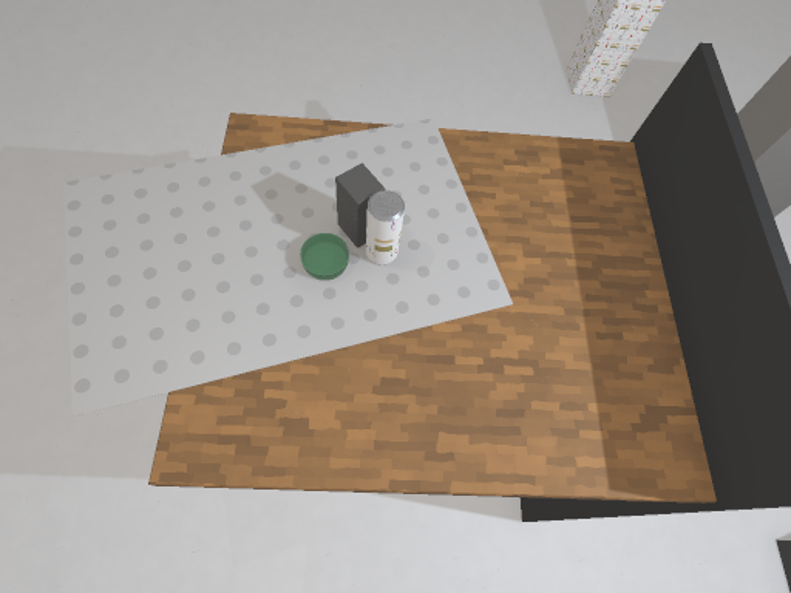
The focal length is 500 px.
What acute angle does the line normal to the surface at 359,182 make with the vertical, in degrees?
0
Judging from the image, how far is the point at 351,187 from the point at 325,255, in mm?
138
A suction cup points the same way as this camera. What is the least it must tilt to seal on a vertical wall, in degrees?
64
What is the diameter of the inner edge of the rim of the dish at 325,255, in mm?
74
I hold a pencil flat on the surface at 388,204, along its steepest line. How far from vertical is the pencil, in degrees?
90
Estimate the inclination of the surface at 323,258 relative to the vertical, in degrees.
90
